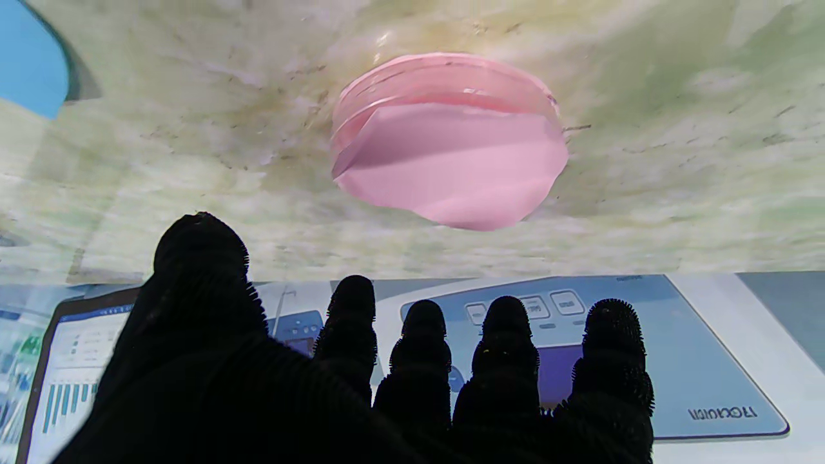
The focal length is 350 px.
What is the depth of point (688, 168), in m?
0.160
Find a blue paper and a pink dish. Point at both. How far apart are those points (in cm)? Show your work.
Blue paper: at (33, 57), depth ≈ 10.9 cm
Pink dish: at (451, 150), depth ≈ 12.1 cm
Difference in the image plane ≈ 13.7 cm
Depth difference = 12.1 - 10.9 = 1.2 cm
Straight-line distance = √(difference in the image plane² + depth difference²) = √(13.7² + 1.2²) = 13.8 cm
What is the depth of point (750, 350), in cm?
34.5
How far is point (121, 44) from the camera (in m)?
0.107
